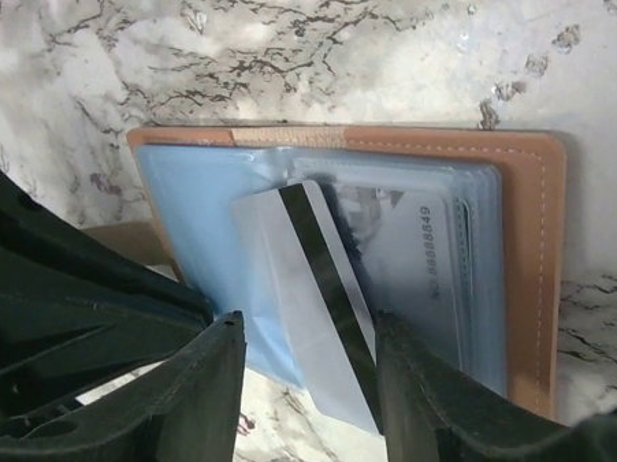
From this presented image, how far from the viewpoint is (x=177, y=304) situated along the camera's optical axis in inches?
8.49

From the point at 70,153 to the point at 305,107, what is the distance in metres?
0.15

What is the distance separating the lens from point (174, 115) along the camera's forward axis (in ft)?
0.65

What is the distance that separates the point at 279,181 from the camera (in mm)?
160

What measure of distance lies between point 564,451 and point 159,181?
0.18 metres

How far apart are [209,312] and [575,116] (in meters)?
0.16

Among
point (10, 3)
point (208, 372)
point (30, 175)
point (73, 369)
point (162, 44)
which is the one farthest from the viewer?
point (30, 175)

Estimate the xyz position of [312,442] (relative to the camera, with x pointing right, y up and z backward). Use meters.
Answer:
(0.002, -0.092, -0.229)

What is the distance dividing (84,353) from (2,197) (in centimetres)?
6.4

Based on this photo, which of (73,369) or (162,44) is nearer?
(162,44)

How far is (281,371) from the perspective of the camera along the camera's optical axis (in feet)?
0.68

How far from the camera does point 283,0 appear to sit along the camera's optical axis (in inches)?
5.73

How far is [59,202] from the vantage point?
294 mm

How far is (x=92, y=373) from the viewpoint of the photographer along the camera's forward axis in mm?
210

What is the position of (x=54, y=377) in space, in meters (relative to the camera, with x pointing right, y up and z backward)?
(-0.098, -0.057, -0.208)

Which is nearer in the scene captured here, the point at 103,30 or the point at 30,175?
the point at 103,30

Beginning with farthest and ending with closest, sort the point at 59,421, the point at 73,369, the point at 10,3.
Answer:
1. the point at 10,3
2. the point at 73,369
3. the point at 59,421

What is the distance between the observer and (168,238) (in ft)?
0.72

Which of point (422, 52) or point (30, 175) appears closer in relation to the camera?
point (422, 52)

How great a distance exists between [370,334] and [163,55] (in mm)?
117

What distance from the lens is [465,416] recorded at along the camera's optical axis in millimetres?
75

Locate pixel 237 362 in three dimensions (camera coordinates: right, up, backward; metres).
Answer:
(-0.018, -0.034, -0.138)

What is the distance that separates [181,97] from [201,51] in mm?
22
